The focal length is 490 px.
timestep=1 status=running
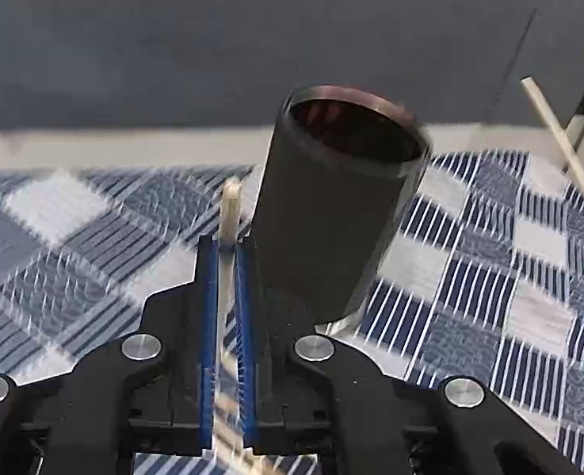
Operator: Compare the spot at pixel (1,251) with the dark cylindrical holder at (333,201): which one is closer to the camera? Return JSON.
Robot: {"answer": "dark cylindrical holder at (333,201)"}
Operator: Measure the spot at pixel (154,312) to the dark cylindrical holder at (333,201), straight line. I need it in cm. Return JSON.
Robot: {"answer_cm": 21.2}
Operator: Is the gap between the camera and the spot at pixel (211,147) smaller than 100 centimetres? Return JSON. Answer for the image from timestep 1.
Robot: {"answer": true}
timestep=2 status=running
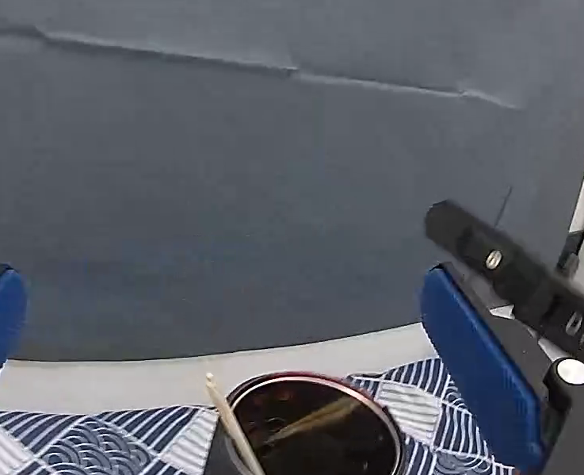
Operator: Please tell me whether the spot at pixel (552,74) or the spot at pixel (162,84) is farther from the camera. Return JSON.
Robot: {"answer": "spot at pixel (552,74)"}
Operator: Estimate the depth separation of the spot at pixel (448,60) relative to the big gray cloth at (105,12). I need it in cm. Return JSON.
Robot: {"answer_cm": 16.0}
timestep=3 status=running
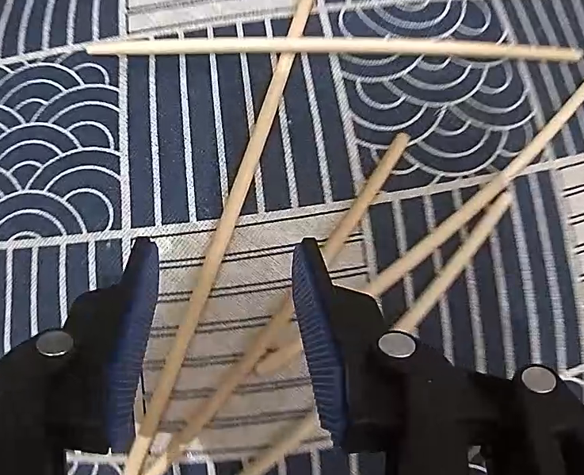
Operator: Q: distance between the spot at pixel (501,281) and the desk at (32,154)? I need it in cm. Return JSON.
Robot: {"answer_cm": 16.0}
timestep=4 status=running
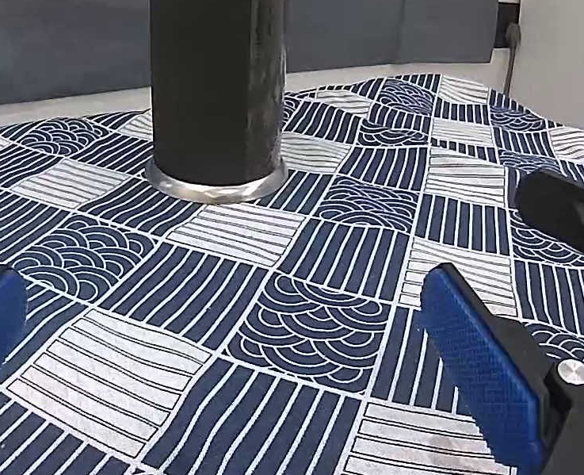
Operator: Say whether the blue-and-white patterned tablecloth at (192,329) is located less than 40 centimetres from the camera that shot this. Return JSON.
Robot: {"answer": true}
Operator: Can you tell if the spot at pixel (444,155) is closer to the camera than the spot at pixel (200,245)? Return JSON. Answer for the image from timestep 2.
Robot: {"answer": false}
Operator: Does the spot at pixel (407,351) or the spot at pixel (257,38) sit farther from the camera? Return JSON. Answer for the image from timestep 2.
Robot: {"answer": "spot at pixel (407,351)"}
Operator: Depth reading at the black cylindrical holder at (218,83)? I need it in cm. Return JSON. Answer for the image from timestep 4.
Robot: {"answer_cm": 31.2}
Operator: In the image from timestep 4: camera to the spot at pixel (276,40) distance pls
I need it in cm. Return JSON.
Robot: {"answer_cm": 32.4}
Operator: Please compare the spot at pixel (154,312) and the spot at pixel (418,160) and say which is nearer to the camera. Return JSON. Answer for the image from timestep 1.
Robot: {"answer": "spot at pixel (154,312)"}
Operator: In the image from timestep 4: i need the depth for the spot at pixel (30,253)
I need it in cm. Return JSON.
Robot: {"answer_cm": 28.0}
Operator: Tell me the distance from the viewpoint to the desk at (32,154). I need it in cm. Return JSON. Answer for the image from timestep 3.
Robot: {"answer_cm": 14.8}
